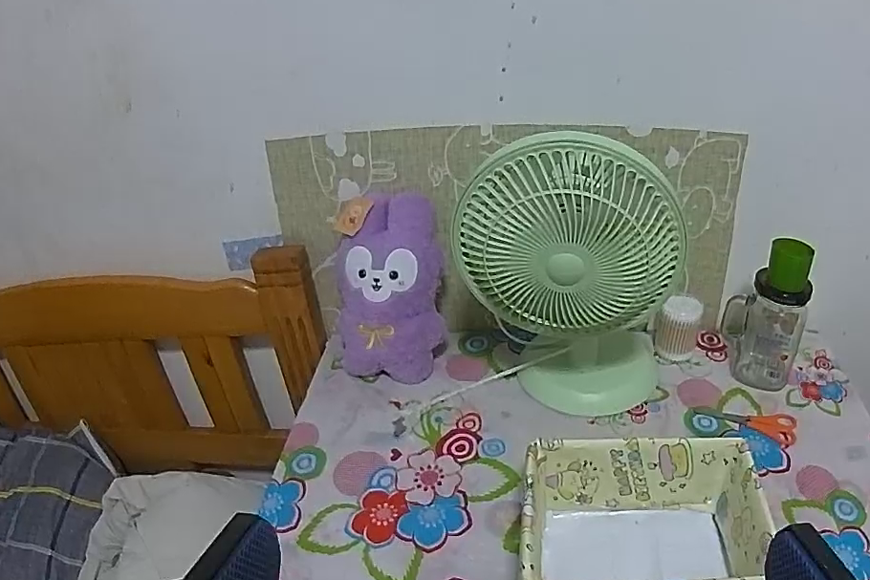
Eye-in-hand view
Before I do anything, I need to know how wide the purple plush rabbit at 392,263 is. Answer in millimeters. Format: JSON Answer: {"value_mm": 121}
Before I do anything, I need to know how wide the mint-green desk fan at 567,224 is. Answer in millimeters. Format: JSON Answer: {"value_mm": 209}
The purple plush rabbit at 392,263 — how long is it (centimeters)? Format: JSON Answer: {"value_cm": 22.4}
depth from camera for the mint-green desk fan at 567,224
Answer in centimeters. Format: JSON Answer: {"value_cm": 48.2}
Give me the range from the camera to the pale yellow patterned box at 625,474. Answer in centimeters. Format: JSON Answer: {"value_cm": 51.1}
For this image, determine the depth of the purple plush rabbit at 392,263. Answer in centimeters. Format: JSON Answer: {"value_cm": 66.6}
